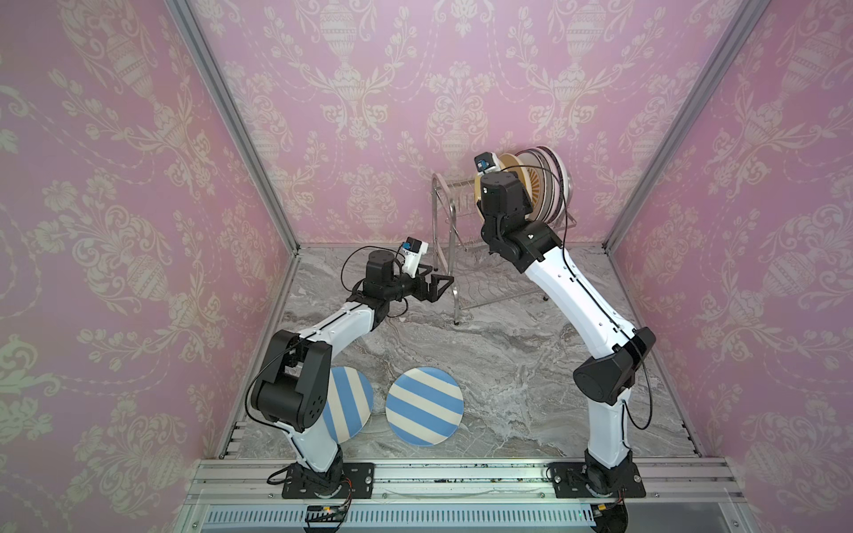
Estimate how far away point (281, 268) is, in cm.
121.7
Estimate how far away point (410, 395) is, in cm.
87.9
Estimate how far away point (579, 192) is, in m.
1.09
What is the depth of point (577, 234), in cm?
124.6
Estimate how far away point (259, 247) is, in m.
1.06
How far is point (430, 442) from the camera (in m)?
0.80
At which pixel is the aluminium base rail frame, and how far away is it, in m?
(441, 495), 0.743 m
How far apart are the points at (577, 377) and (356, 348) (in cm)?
63.0
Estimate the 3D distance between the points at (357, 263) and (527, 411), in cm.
73.5
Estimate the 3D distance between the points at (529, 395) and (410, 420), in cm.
32.1
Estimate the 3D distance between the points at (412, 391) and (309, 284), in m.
0.53
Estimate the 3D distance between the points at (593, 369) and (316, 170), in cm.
93.6
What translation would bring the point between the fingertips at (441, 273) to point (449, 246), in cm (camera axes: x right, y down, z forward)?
1.9, -7.2, -1.9
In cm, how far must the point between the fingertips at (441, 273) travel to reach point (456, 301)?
11.0
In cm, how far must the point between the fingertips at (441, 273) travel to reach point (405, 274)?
11.6
